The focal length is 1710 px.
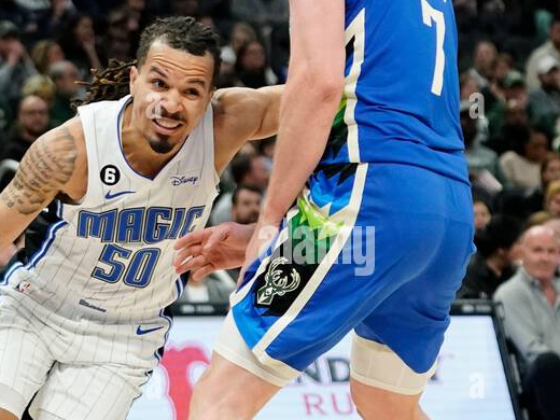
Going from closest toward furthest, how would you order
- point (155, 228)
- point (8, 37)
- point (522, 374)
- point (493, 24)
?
point (155, 228)
point (522, 374)
point (8, 37)
point (493, 24)

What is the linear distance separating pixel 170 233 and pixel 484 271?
646 cm

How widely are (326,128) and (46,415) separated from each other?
1274 millimetres

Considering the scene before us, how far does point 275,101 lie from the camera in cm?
486

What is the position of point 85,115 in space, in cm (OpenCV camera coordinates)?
(-54, -26, 475)

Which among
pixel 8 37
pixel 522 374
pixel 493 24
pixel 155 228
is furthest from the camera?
pixel 493 24

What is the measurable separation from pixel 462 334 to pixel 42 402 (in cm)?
583

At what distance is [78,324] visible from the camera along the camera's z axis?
4847 mm

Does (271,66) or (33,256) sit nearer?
(33,256)

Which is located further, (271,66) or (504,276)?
(271,66)

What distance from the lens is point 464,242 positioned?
4.35 metres

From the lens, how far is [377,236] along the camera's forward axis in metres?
4.14

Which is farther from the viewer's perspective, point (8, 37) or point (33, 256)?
point (8, 37)

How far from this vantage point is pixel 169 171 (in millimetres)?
4734

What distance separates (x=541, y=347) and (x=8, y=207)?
6.31 m

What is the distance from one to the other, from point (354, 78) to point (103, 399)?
119 centimetres

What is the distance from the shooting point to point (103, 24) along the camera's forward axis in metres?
14.2

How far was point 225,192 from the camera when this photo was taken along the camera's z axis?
12.1 metres

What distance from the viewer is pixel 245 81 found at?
13.1 meters

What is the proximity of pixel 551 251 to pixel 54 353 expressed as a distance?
6157 millimetres

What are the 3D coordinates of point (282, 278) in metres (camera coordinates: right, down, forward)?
(0.01, 0.17, 4.15)

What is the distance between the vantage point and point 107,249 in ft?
15.9

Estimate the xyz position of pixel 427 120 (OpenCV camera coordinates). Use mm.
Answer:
(372, -227, 4331)
